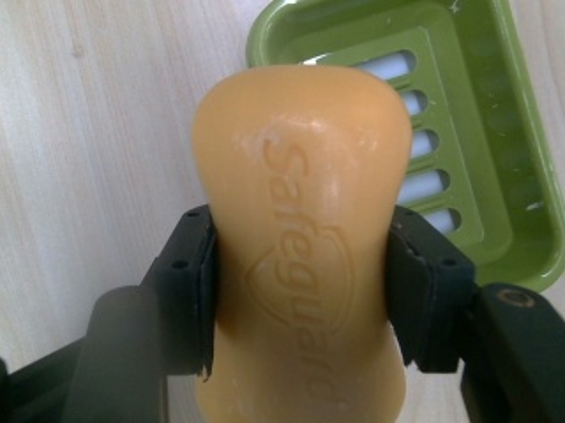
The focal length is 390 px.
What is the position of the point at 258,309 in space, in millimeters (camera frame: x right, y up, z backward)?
(-5, -19, -74)

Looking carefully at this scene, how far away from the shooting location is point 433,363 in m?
0.071

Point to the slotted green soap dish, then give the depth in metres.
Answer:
[509, 177], 0.149 metres

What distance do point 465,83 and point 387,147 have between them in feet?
0.349

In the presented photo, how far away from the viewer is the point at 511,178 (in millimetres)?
148

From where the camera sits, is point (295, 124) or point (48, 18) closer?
point (295, 124)

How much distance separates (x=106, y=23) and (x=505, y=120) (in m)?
0.170

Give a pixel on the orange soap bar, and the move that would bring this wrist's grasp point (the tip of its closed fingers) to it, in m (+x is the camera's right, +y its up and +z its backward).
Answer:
(301,219), offset (0.000, 0.005, 0.045)

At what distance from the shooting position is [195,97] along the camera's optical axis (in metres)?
0.169

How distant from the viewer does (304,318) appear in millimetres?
73

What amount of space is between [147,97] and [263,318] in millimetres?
131

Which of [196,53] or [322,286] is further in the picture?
[196,53]

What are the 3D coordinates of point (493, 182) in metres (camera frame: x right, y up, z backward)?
(0.084, 0.012, -0.156)

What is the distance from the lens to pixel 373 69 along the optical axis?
0.532 ft

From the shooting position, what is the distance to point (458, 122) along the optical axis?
15.9 centimetres

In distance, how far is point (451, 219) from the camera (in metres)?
0.164

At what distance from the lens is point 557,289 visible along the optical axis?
175 millimetres

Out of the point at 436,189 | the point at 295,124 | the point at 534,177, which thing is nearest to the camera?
the point at 295,124
